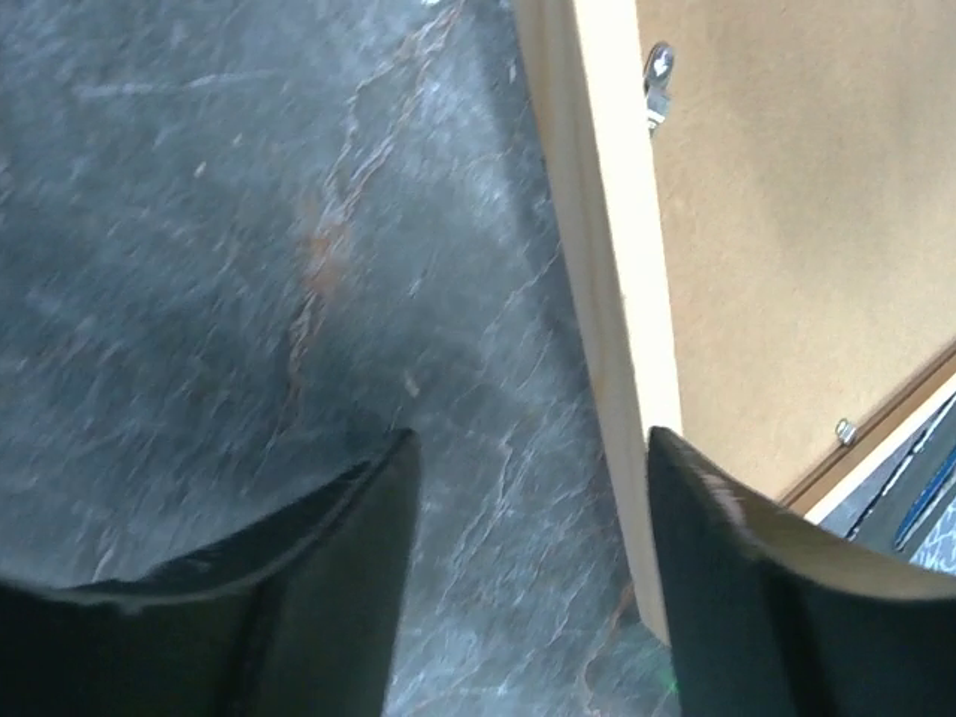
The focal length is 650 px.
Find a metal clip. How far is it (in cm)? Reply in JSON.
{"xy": [657, 67], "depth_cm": 14.4}
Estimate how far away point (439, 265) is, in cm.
14.1
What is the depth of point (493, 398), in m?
0.166
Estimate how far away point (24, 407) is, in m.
0.105
